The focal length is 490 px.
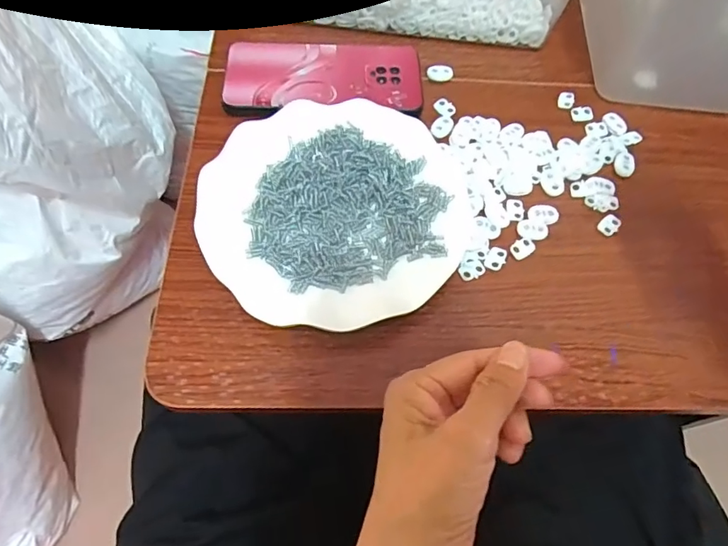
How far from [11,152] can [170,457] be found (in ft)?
1.180

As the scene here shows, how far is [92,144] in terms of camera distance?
58.5cm

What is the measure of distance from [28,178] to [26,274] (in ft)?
0.528

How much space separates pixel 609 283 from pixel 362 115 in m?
0.223

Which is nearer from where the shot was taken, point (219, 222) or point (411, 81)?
point (219, 222)

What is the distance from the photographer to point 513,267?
0.351 m

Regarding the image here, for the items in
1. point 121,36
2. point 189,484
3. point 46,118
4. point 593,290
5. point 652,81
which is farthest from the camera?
point 121,36

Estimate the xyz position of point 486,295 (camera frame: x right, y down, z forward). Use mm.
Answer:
(85, 16, 340)

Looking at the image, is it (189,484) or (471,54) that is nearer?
(189,484)

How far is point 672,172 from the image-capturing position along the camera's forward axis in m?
0.392

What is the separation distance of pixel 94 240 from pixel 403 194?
0.478m

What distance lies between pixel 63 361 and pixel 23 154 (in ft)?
1.250

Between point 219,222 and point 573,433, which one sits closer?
point 219,222

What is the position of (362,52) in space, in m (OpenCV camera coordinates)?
(-0.001, -0.193, 0.429)

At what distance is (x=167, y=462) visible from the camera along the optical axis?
0.399 m

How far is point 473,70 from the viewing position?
1.462 feet

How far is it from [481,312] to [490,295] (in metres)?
0.015

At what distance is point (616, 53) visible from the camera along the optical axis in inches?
17.61

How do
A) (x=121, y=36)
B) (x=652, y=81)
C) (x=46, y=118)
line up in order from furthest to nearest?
(x=121, y=36) > (x=46, y=118) > (x=652, y=81)

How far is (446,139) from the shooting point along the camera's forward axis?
400 millimetres

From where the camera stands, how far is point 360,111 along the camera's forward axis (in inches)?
15.06

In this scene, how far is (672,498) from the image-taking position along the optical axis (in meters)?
0.381

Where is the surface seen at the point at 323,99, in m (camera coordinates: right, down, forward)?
(-0.033, -0.141, 0.400)
